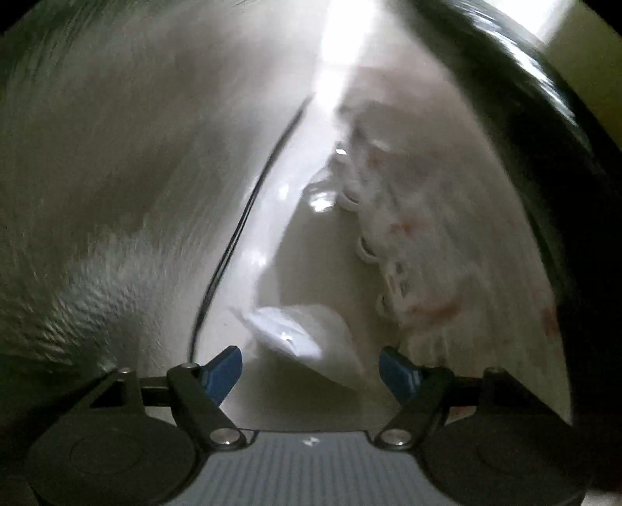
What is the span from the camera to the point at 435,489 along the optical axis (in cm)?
4.1

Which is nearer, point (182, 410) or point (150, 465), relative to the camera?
point (150, 465)

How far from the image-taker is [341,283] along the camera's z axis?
0.987ft

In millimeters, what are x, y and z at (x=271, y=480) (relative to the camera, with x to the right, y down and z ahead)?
(-8, 38, 47)

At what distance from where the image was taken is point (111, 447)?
0.047 m

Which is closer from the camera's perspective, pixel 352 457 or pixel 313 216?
pixel 352 457

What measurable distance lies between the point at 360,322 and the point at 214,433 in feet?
0.787

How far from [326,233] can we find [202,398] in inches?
10.21

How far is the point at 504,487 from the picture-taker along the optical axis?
3.6cm

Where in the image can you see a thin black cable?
[241, 217]

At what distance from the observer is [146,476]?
4.1cm

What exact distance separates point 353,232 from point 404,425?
0.277 metres

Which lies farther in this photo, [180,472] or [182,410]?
[182,410]

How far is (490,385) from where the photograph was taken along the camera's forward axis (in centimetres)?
8.1

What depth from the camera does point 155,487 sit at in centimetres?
3.9

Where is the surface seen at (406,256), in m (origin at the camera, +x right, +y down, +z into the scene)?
(0.069, -0.019, 0.200)

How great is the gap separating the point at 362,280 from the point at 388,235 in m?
0.095

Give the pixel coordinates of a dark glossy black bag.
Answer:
(544, 155)

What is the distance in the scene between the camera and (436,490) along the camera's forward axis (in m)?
0.041
